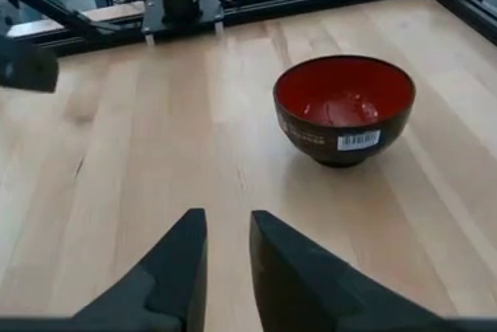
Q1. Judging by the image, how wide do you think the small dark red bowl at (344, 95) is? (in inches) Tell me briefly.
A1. Something like 3.9 in.

